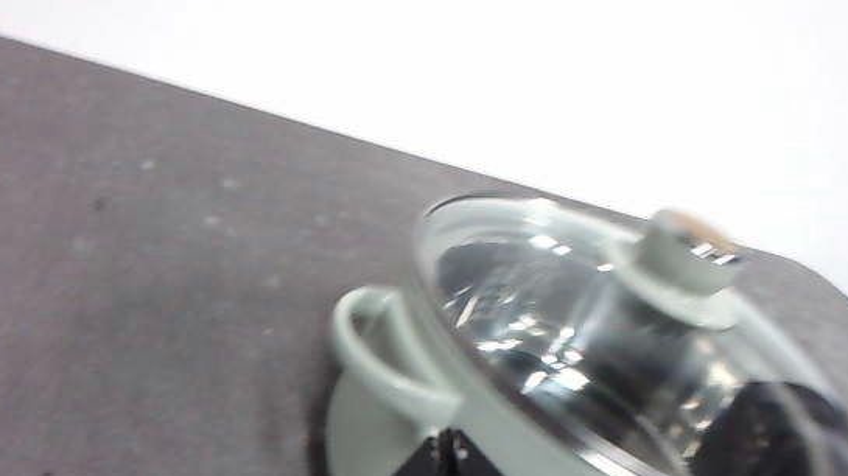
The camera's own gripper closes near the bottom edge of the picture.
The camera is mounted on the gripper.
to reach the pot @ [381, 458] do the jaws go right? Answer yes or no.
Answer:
No.
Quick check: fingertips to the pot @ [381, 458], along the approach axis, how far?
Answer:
Roughly 14.4 cm.
